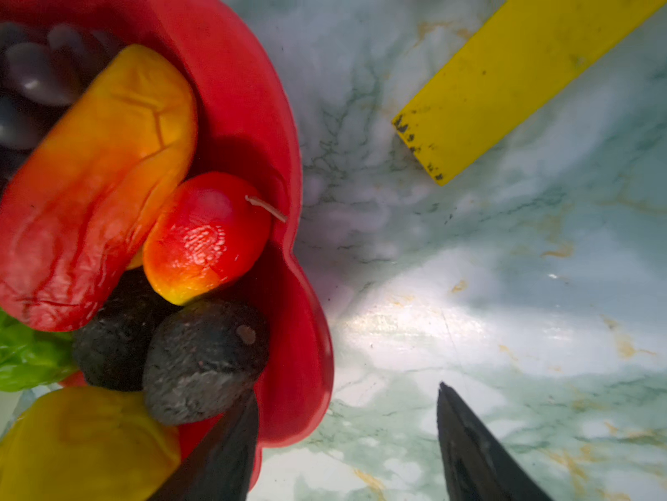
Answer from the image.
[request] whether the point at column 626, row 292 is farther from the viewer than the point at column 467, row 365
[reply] no
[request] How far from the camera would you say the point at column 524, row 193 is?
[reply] 10.1 cm
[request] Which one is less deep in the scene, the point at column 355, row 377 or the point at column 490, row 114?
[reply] the point at column 490, row 114
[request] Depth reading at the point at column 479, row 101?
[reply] 8.7 cm
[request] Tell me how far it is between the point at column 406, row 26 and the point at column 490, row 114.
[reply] 4.7 cm
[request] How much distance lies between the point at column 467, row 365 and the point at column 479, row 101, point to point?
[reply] 10.5 cm
